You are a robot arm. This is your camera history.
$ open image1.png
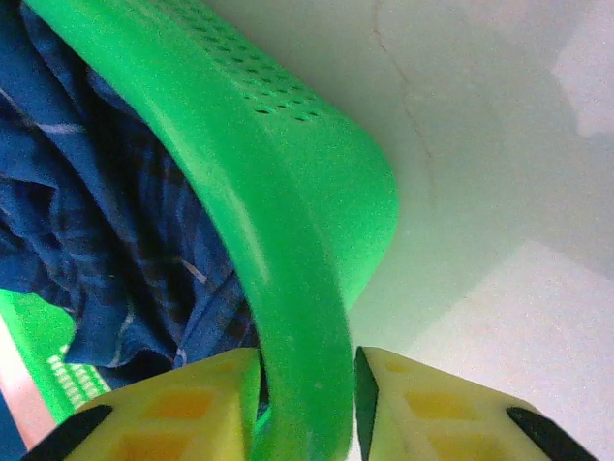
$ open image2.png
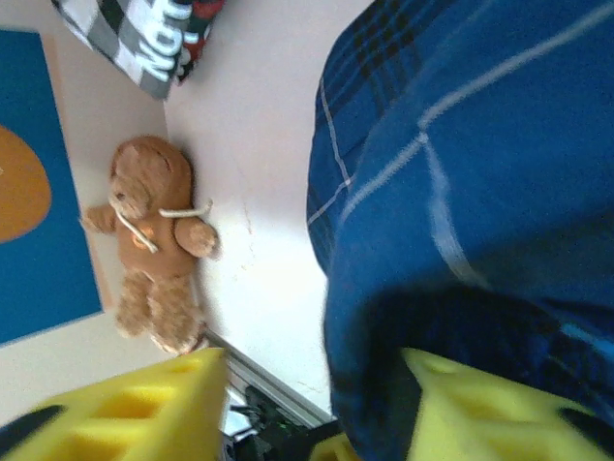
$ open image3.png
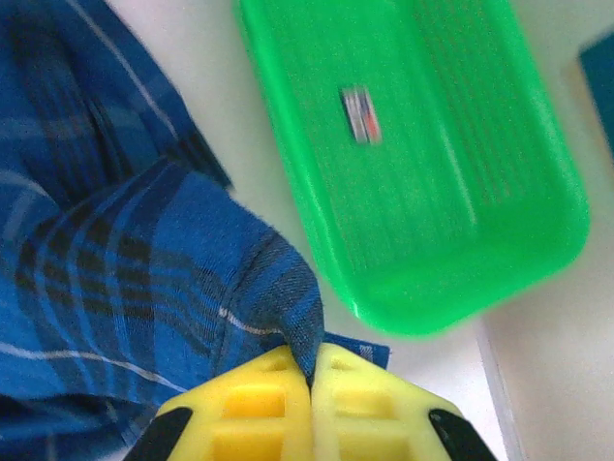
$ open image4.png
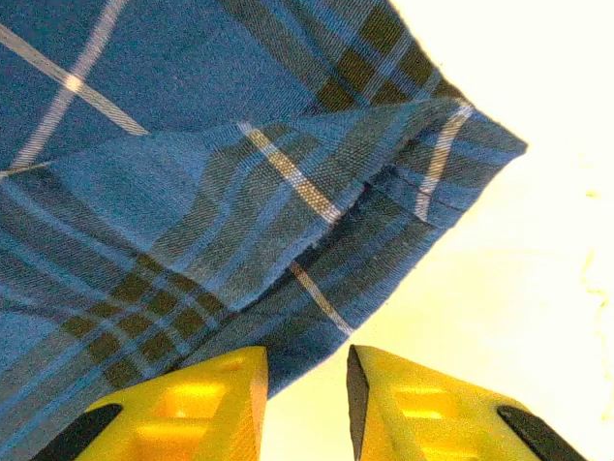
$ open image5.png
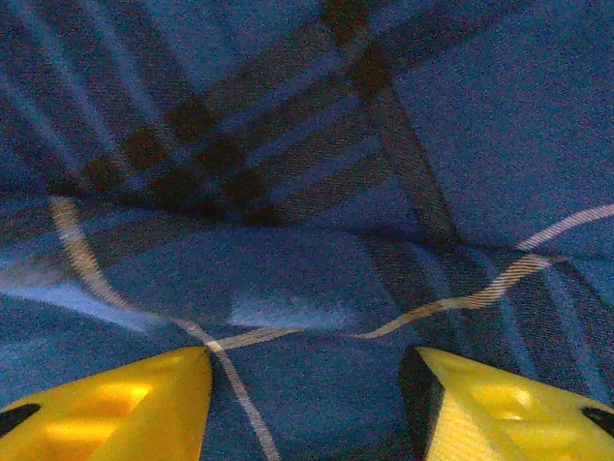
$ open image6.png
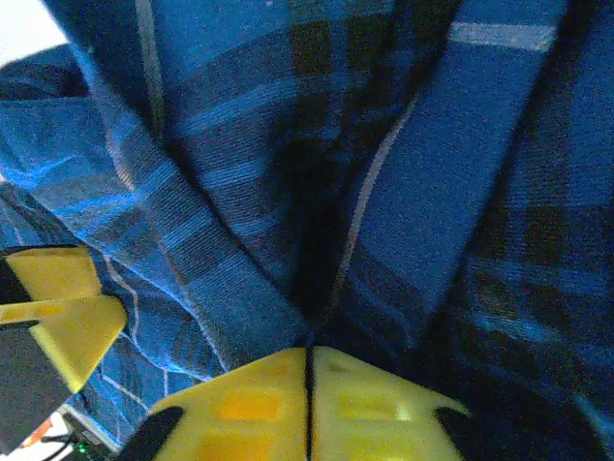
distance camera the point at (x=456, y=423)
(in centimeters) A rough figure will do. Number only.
6

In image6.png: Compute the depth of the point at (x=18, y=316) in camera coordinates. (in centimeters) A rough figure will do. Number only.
16

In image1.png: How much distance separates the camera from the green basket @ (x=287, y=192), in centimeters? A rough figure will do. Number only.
6

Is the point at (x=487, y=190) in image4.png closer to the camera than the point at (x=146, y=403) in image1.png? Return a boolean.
False

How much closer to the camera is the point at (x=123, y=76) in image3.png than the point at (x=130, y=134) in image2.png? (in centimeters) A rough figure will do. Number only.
30

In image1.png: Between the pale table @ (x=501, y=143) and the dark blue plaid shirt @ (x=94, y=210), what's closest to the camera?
pale table

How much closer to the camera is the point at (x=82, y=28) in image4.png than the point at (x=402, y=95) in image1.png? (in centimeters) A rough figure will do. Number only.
4

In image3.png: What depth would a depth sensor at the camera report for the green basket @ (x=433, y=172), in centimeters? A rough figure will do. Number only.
39

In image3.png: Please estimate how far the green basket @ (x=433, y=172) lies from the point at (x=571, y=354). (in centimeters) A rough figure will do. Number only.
22

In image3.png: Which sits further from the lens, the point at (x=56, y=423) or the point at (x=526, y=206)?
point at (x=526, y=206)

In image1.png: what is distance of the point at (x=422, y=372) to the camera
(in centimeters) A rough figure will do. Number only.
8

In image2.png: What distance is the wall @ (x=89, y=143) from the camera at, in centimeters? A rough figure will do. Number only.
55

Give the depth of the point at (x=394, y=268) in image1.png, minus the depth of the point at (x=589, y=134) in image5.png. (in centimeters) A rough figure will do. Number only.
8

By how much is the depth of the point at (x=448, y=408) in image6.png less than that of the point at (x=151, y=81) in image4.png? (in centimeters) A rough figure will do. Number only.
3

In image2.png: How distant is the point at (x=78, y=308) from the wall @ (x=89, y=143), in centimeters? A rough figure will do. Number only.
25

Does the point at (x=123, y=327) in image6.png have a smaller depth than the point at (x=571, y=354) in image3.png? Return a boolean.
True

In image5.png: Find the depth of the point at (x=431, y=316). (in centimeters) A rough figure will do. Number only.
9

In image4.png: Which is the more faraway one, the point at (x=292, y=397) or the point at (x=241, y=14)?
point at (x=292, y=397)

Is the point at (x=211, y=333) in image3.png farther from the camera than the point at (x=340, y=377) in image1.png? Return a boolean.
True

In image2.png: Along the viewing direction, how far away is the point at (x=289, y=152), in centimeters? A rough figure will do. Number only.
37

